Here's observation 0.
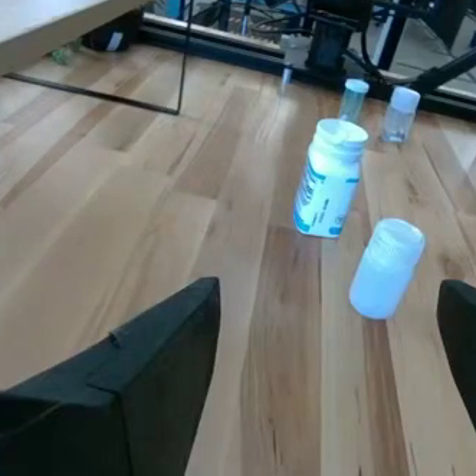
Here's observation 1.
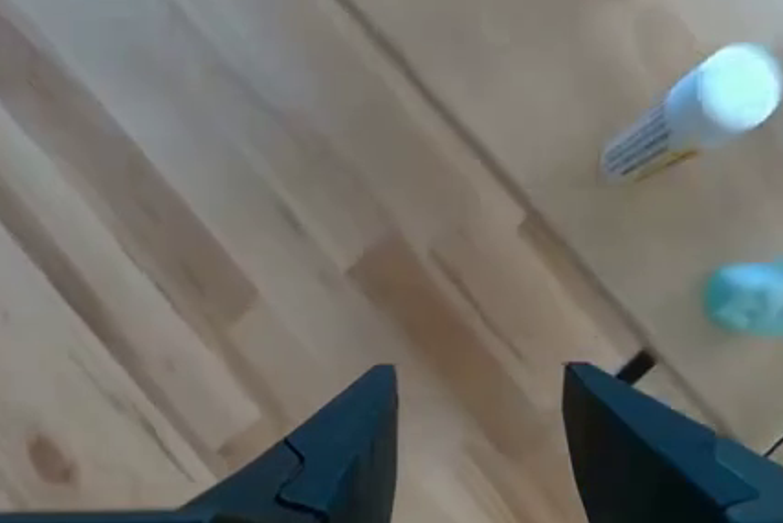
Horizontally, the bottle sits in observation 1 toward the right.
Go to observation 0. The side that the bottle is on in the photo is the right.
